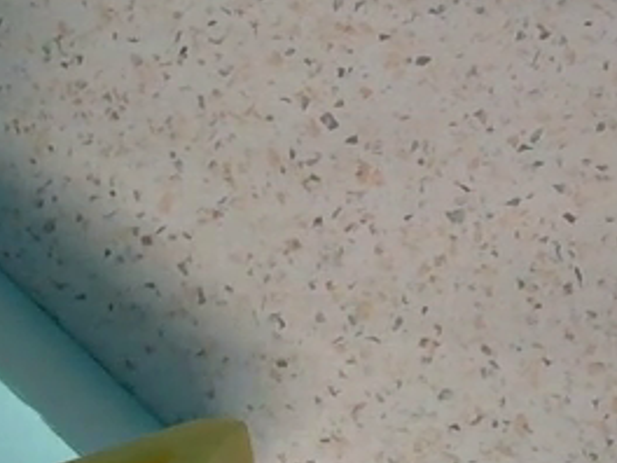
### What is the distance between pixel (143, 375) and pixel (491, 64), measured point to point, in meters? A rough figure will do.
Approx. 0.12 meters

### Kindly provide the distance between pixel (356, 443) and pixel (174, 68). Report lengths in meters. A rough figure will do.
Approx. 0.11 meters

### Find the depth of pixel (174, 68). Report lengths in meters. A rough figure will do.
Approx. 0.25 meters

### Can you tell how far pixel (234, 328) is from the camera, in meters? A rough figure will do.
Approx. 0.25 meters

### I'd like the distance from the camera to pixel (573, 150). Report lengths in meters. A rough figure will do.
Approx. 0.21 meters

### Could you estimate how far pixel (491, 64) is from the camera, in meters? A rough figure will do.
Approx. 0.22 meters

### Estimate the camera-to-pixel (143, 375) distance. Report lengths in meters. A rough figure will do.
Approx. 0.25 meters

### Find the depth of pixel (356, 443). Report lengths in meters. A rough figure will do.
Approx. 0.23 meters

